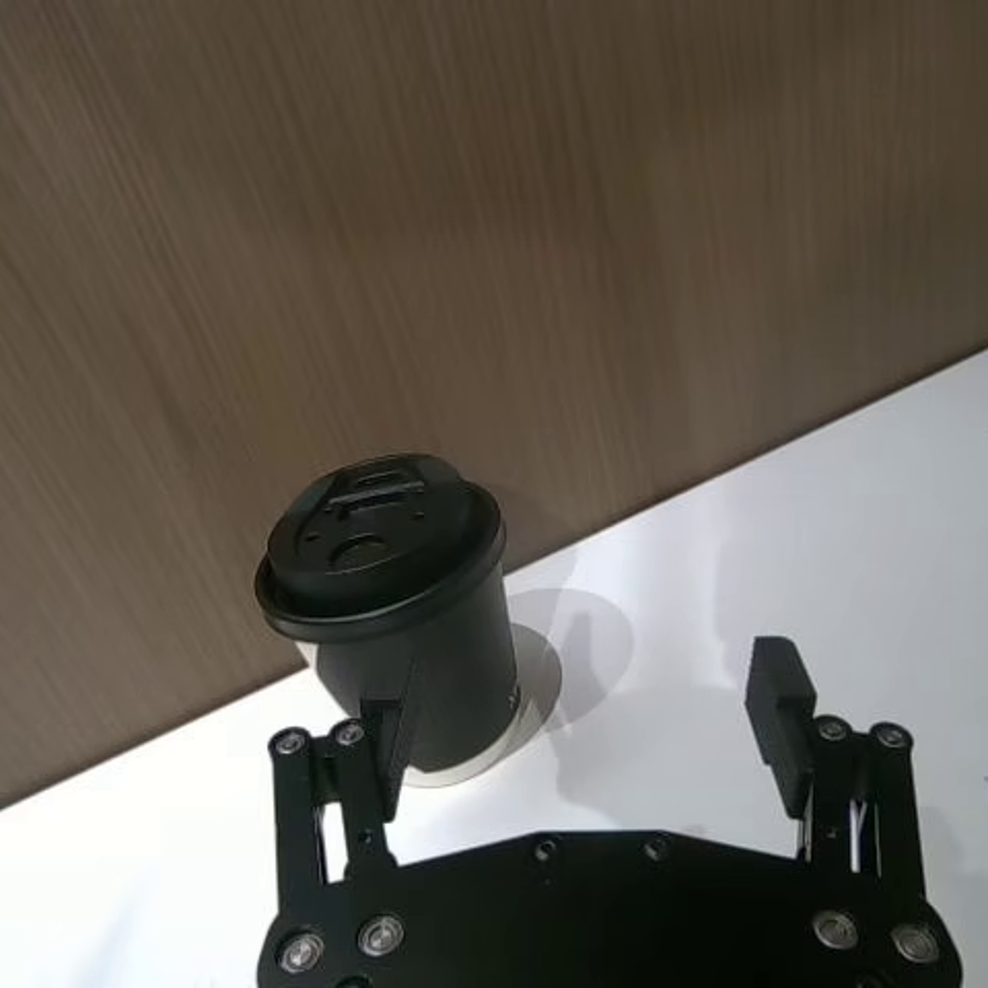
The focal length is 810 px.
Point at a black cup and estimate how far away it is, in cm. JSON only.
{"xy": [379, 571], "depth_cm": 25.6}
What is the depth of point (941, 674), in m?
0.305
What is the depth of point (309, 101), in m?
0.304
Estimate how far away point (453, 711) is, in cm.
28.6
